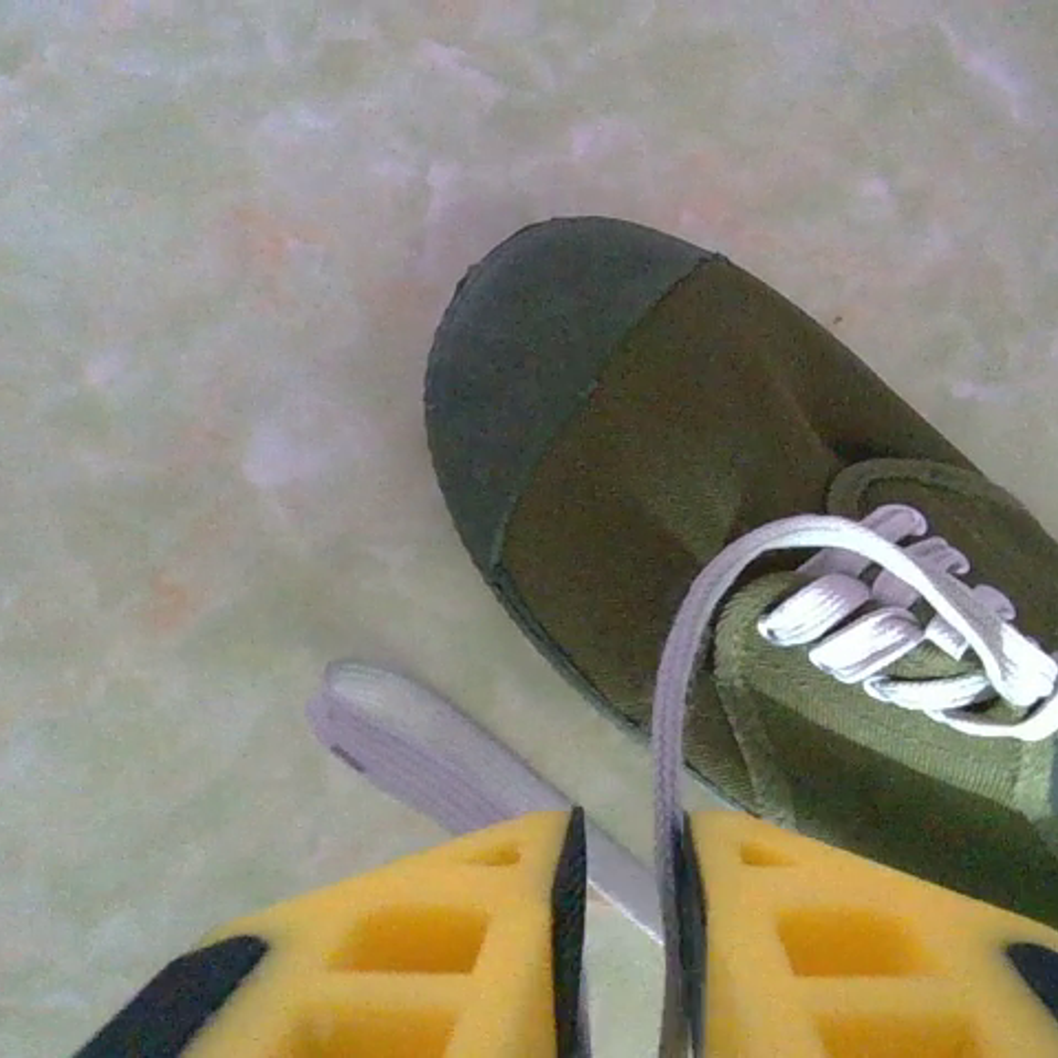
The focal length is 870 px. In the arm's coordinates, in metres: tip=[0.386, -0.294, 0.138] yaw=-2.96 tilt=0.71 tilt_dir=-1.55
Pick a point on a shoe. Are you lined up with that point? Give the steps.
Shoe: pixel (668, 444)
Spot straight below the gripper: (566, 740)
Gap right in the image ~ 0.018 m
Gap up in the image ~ 0.064 m
Image right, in the arm's axes = (cos(yaw), sin(yaw)) = (cos(-2.96), sin(-2.96)) = (-0.984, -0.181)
Image up, in the arm's axes = (-sin(yaw), cos(yaw)) = (0.181, -0.984)
Move = gap right * image right + gap up * image up = 0.018 * (-0.984, -0.181) + 0.064 * (0.181, -0.984) = (-0.006, -0.066) m
Target = tip + move = (0.386, -0.294) + (-0.006, -0.066) = (0.380, -0.360) m
Distance to move = sqrt((-0.006)**2 + (-0.066)**2) = 0.066 m
Lined up (within 0.02 m)? 0.066 >= 0.02, so no
